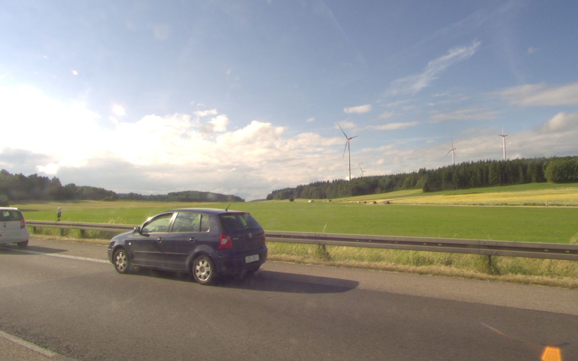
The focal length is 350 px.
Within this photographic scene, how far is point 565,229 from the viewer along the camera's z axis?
34.8 meters

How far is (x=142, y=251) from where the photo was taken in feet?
24.8

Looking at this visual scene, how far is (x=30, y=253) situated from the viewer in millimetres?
11045

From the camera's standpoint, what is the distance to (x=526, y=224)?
41810 millimetres

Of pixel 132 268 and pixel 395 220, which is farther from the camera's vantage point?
pixel 395 220

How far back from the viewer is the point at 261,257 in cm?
725

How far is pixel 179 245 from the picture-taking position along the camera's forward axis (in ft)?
23.0

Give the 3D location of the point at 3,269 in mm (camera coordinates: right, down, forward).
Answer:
(-6813, 2039, 8435)

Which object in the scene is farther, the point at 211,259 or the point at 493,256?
the point at 493,256

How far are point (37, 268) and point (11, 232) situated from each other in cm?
534

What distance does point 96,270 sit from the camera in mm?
8378

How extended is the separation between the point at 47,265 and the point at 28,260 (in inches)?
48.5

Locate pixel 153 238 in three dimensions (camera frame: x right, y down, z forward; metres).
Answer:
(-2.81, 1.18, 7.36)

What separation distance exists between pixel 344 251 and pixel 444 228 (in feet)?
100

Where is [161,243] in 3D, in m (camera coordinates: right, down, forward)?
(-2.65, 1.25, 7.31)

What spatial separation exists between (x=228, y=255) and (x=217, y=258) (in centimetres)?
21

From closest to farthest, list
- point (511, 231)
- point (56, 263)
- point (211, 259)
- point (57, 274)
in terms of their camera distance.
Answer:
point (211, 259) → point (57, 274) → point (56, 263) → point (511, 231)

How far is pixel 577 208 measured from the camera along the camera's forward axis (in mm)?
69651

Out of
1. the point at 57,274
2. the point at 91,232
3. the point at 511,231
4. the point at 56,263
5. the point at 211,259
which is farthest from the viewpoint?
the point at 511,231

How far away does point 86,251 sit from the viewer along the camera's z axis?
1172cm

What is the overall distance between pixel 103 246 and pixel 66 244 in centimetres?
172

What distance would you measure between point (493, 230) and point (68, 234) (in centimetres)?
3680

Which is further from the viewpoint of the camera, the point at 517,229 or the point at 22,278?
the point at 517,229
